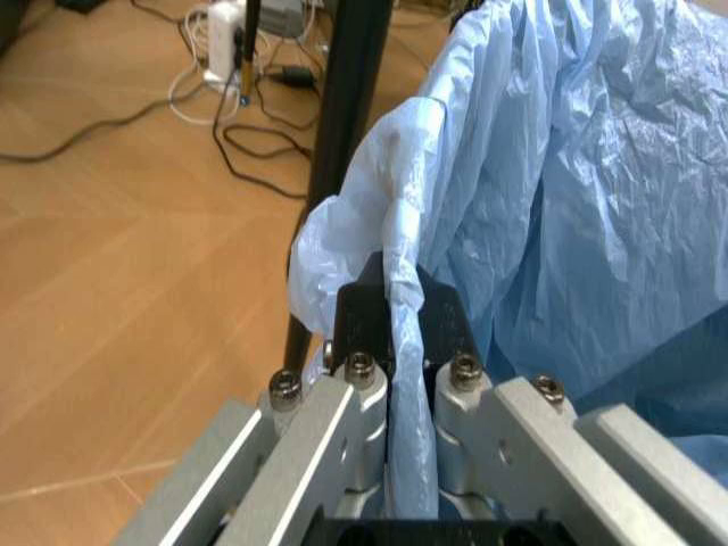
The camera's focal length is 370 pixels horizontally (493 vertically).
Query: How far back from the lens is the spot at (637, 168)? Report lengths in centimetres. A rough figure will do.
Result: 16 centimetres
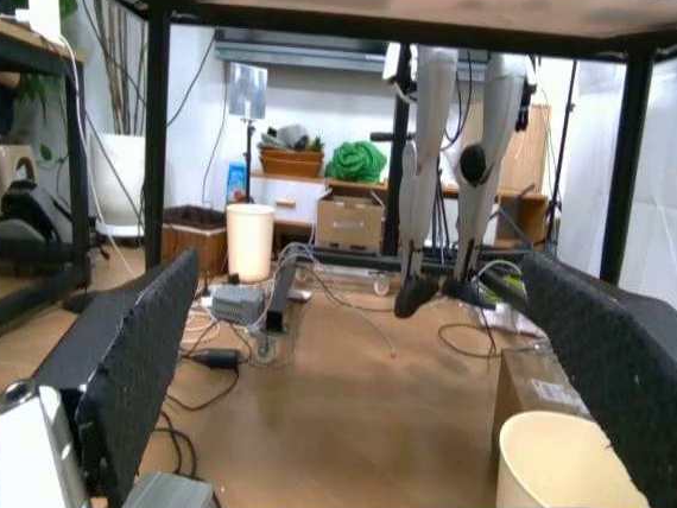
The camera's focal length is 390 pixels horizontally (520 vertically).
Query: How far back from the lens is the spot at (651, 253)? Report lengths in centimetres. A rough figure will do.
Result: 166 centimetres
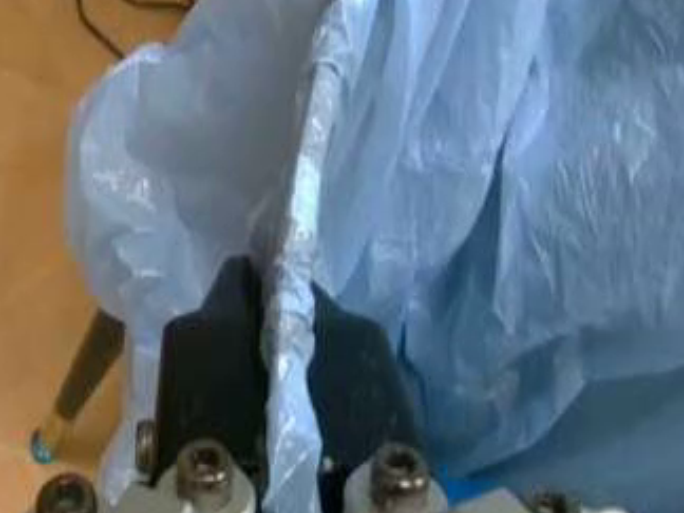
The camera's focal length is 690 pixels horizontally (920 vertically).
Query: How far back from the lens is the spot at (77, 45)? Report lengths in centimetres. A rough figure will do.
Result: 98 centimetres
